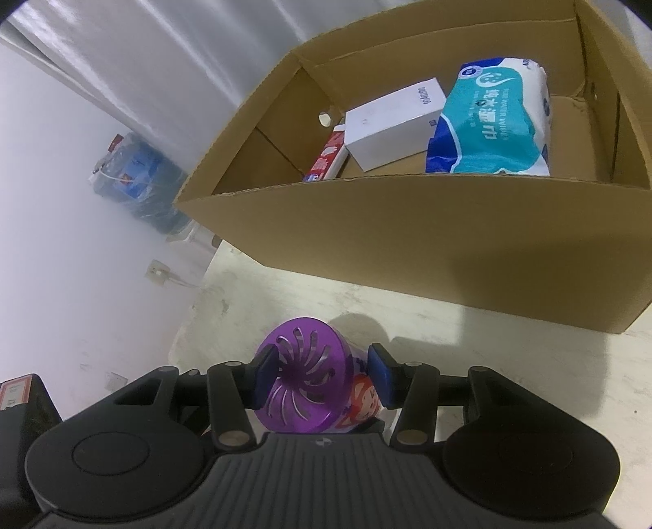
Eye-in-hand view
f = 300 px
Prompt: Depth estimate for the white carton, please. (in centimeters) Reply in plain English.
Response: The z-distance from the camera to the white carton is 22.0 cm.

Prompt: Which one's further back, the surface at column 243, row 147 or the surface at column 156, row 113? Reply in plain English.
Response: Depth comparison of the surface at column 243, row 147 and the surface at column 156, row 113: the farther is the surface at column 156, row 113.

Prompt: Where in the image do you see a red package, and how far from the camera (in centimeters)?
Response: column 326, row 156, 27.7 cm

